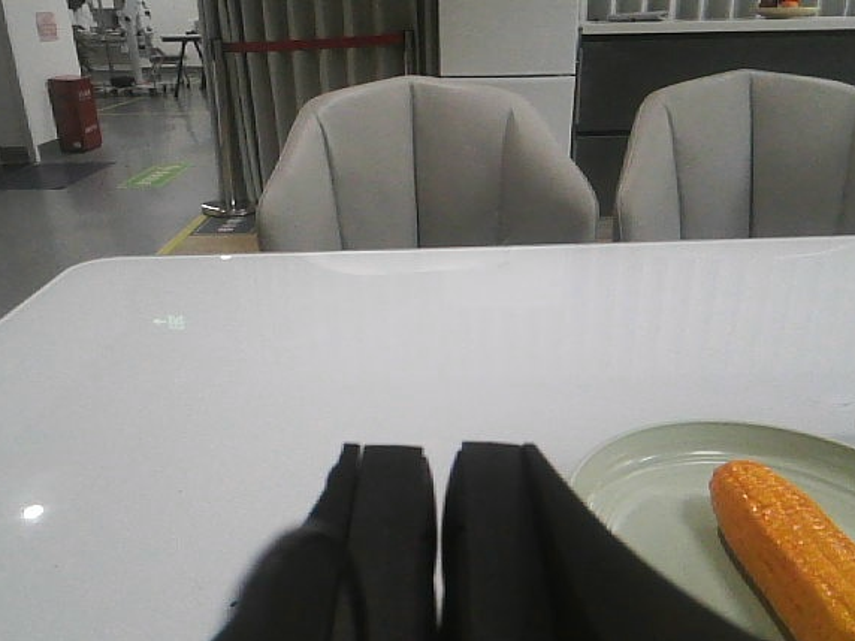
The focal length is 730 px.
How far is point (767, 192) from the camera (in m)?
1.148
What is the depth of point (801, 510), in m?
0.334
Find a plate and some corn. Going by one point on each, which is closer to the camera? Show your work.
Plate: pixel (644, 478), depth ~ 41.5 cm
Corn: pixel (842, 605), depth ~ 28.4 cm
Compare the depths: 28.4 < 41.5
Closer: corn
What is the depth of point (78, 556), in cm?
38.9
